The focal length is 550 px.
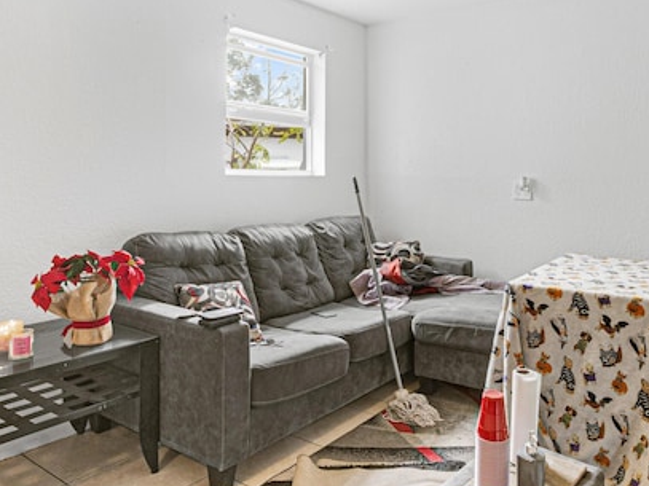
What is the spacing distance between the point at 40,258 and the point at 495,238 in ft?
8.60

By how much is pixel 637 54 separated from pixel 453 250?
1.73 metres

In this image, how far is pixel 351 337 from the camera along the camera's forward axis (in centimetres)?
267

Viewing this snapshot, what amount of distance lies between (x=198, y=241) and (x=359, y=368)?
1.05m

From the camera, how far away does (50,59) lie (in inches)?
103

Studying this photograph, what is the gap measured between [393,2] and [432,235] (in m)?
1.66

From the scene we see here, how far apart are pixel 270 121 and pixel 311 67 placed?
582 mm

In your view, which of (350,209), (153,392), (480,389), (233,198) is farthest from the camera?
(350,209)

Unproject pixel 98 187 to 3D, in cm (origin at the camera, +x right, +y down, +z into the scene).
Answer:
(-108, -28, 280)

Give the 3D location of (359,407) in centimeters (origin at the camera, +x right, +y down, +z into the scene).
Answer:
(19, 85, 291)

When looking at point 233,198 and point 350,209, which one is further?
point 350,209

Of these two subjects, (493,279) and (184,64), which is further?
(493,279)

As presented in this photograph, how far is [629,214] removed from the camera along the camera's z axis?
10.1 ft

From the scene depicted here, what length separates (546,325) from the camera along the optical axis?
1.95 meters

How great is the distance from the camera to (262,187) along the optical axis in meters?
3.60

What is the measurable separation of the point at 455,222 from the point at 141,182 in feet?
6.81

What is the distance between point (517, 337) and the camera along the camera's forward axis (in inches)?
78.7

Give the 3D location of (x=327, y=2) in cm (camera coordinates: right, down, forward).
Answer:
(3, -165, 368)

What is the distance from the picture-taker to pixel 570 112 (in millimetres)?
3237

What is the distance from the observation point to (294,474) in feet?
7.51

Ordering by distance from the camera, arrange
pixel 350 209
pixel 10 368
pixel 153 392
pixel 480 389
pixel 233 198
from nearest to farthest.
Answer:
1. pixel 10 368
2. pixel 153 392
3. pixel 480 389
4. pixel 233 198
5. pixel 350 209

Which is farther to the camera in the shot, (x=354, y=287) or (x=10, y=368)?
(x=354, y=287)

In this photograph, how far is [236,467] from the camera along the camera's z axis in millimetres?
2321
